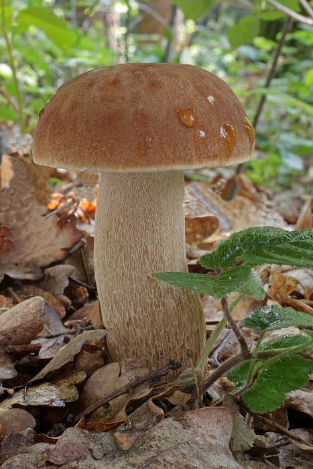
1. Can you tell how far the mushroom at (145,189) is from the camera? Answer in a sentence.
The mushroom at (145,189) appears at a camera distance of 26.1 centimeters.
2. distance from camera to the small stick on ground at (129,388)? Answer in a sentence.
Looking through the camera, the small stick on ground at (129,388) is about 23.6 centimeters away.
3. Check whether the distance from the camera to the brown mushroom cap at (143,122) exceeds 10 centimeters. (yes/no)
yes
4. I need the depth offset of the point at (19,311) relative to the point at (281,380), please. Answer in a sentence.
Along the optical axis, the point at (19,311) is offset behind the point at (281,380) by 6.1 centimeters.
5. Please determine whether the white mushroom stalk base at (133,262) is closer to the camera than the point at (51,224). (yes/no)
yes
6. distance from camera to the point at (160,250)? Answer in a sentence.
In this image, the depth of the point at (160,250) is roughly 26.6 centimeters.
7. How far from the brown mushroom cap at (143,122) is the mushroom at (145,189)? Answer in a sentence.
Taking depth into account, the mushroom at (145,189) and the brown mushroom cap at (143,122) are 4.5 centimeters apart.
